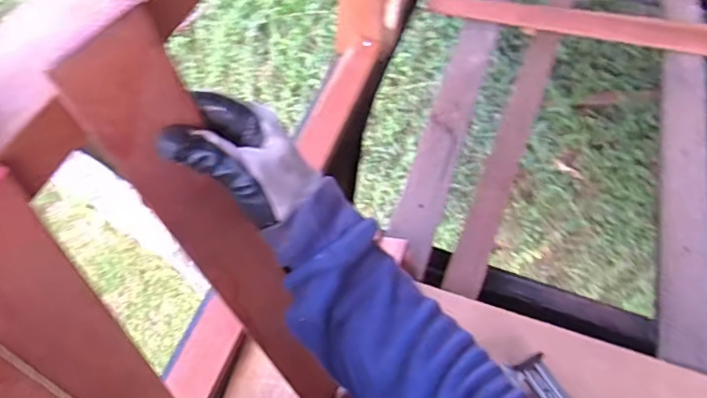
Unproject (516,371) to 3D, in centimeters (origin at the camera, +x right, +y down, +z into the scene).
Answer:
(24.4, 26.3, 80.5)

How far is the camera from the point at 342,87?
49.61 inches

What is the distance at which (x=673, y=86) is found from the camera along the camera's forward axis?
4.641 ft

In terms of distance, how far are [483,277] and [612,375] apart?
27.2cm

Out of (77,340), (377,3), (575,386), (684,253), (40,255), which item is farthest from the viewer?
(377,3)

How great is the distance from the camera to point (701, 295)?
3.521 feet

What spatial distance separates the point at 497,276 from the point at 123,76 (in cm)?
93.7

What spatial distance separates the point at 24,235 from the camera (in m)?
0.276

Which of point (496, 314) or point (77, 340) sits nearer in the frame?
point (77, 340)

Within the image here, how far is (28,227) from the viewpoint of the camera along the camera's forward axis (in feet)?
0.912

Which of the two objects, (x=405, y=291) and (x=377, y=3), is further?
(x=377, y=3)

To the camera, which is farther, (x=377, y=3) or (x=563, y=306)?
(x=377, y=3)

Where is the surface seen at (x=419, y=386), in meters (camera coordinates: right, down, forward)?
(0.045, 0.131, 0.364)

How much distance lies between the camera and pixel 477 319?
93.0 cm

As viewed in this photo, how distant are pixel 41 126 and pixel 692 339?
106.3 cm

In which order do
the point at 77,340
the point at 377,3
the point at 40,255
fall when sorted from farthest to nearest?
the point at 377,3, the point at 77,340, the point at 40,255

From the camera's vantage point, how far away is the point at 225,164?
34.3cm

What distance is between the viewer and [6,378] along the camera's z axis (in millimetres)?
297

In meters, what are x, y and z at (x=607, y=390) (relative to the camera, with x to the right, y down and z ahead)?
(0.420, 0.320, 0.893)

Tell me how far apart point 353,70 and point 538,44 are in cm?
57.4

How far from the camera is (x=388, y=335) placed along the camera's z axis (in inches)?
14.69

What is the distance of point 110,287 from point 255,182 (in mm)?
528

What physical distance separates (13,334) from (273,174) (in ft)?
0.610
